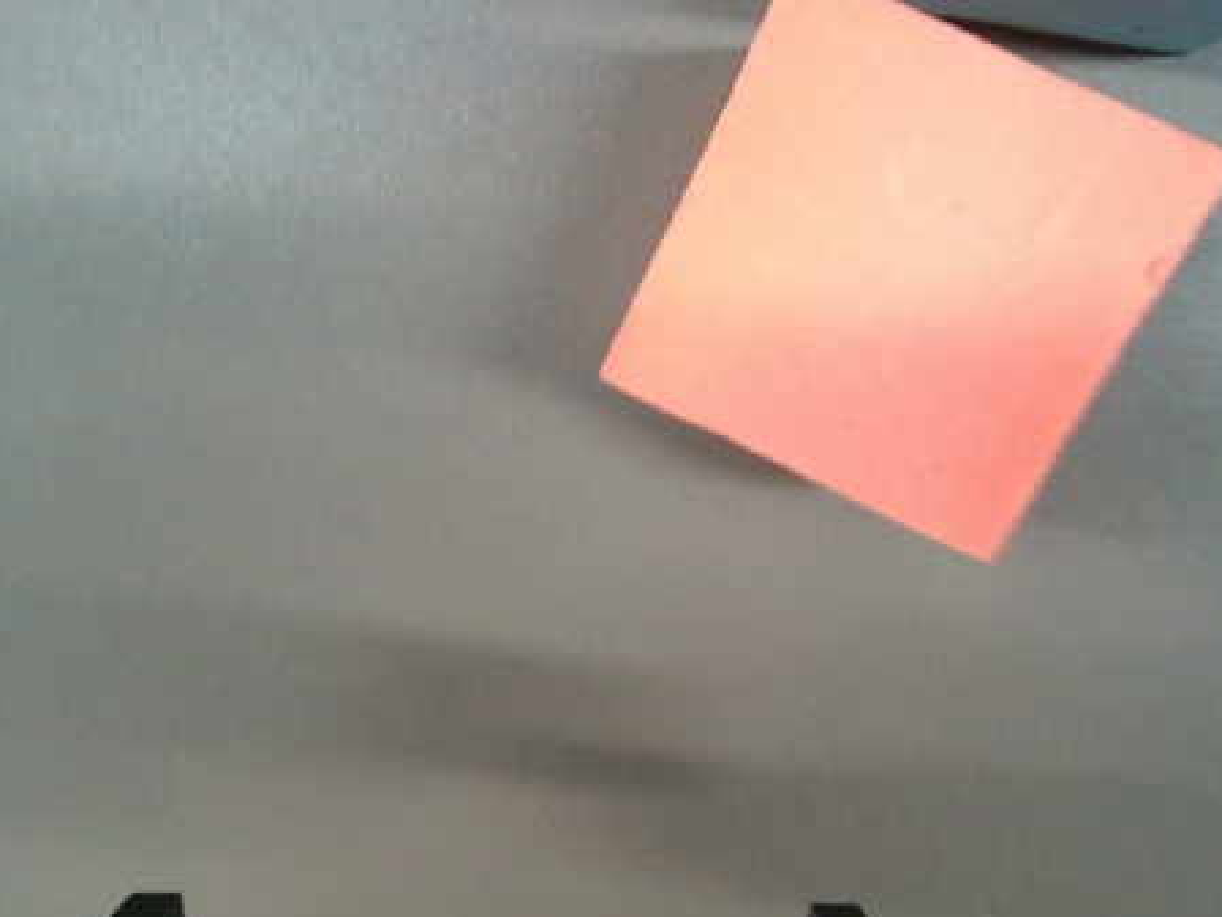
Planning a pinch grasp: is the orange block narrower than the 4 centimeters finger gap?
no
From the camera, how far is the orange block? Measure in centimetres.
~13.9 centimeters
